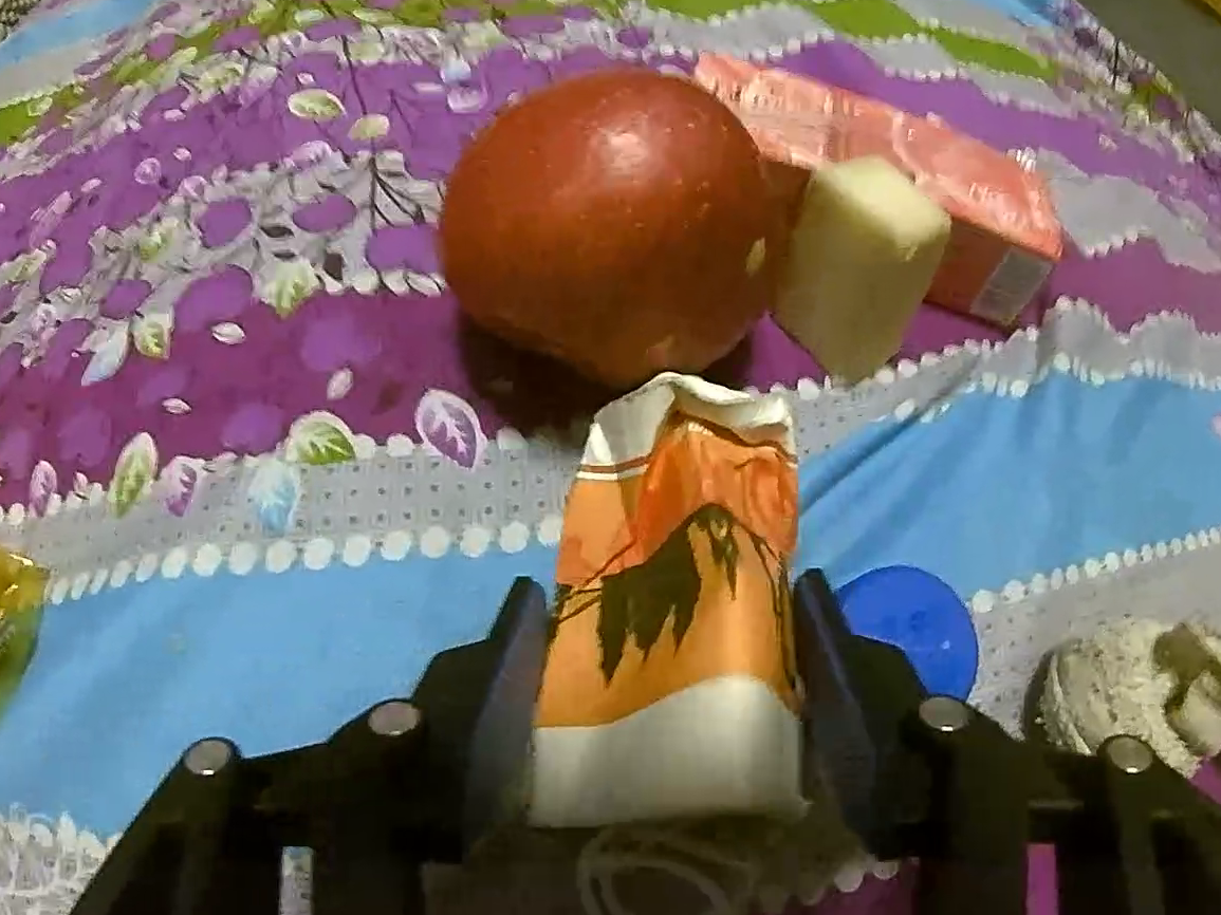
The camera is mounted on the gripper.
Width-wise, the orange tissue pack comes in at 4.0 cm.
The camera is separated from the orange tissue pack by 9.3 cm.
